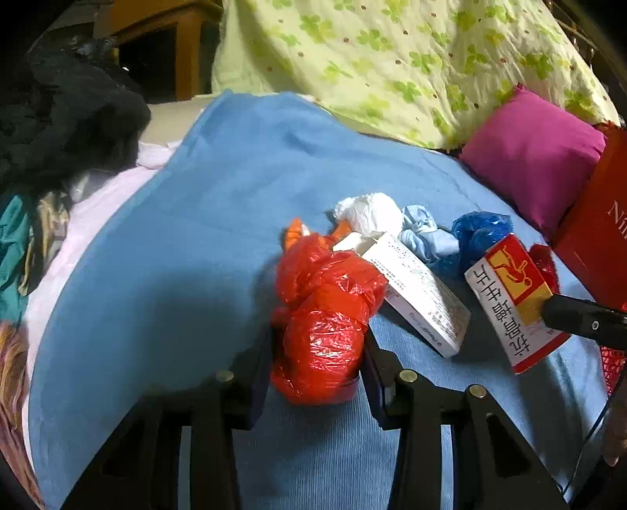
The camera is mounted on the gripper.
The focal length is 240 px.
How far from the white box at x=419, y=294 is the red plastic bag at x=321, y=322? No need to be exact.
Answer: 9cm
Estimate the real-world distance between the spot at x=439, y=212 and the spot at x=459, y=144. No need to be exact.
Answer: 62cm
How far off is the red plastic bag at x=321, y=322 from whoever took this picture? No need to be exact.
Answer: 9cm
The spot at x=285, y=220 or the spot at x=398, y=348, which one's closer?
Answer: the spot at x=398, y=348
For the spot at x=165, y=206 and the spot at x=396, y=267, whose distance to the camera is larger?
Answer: the spot at x=165, y=206
Measure how far the spot at x=396, y=267 and the spot at x=515, y=220 are from each other. No need to be exact.
Answer: 39cm
Tell me by how much the spot at x=439, y=212 is farther from the camera than the white box at x=419, y=294. No need to be exact.
Answer: 13cm
